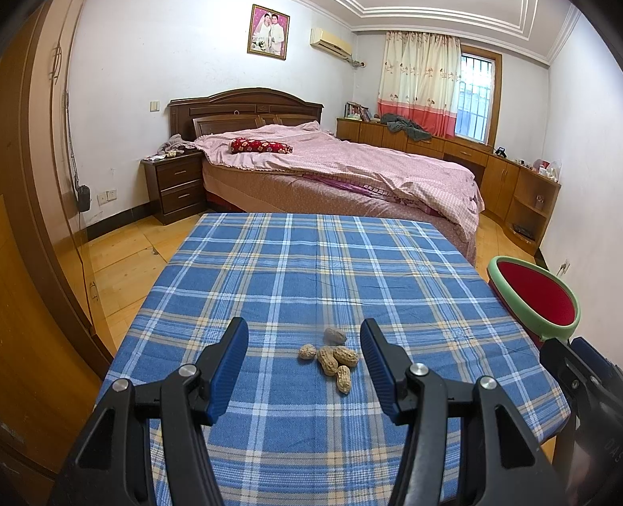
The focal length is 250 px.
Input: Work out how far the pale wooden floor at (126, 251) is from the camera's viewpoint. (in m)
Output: Approximately 1.3 meters.
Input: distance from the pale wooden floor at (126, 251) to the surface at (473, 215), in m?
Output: Approximately 2.0 meters.
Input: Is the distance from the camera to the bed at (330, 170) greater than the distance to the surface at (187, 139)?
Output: Nope.
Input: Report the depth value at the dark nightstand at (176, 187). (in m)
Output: Approximately 1.6 meters.
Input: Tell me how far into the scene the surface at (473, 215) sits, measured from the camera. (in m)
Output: Approximately 0.9 meters.
